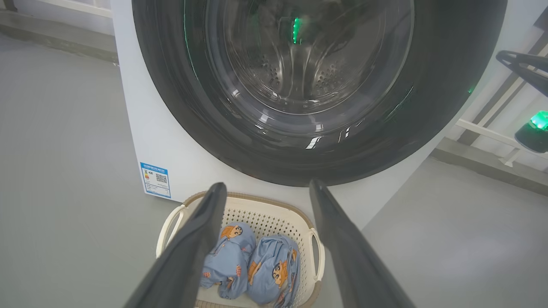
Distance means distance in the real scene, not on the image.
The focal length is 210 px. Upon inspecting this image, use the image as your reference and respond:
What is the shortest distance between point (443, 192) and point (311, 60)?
965 millimetres

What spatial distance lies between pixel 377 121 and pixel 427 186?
31.94 inches

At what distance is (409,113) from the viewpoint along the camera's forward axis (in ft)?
1.064

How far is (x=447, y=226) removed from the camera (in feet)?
2.528

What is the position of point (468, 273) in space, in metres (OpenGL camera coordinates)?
(0.596, -0.385, -0.622)

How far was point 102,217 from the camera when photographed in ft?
1.645

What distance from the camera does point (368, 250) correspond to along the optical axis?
0.070 m

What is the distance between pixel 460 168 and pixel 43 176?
5.752 feet

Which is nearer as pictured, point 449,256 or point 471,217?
point 449,256

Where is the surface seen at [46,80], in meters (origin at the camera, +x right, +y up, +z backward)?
(-0.961, 0.290, -0.854)

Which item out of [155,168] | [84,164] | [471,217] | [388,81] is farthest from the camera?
[471,217]

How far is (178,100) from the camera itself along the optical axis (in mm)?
352

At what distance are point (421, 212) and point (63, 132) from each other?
127.6cm

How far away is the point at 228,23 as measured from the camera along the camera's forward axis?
32.2 centimetres

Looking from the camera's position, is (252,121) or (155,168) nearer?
(252,121)

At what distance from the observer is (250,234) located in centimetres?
47.0

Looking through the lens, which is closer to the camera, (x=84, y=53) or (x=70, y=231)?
(x=70, y=231)

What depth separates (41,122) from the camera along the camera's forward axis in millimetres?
674

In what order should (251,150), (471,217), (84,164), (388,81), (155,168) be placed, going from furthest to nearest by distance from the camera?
1. (471,217)
2. (84,164)
3. (155,168)
4. (251,150)
5. (388,81)

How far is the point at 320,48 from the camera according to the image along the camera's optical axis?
13.64 inches

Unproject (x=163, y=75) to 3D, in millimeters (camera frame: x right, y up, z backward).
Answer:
(-171, 114, -328)

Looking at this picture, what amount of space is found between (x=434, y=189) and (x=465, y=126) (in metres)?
0.598

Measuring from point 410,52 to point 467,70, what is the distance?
0.073 meters
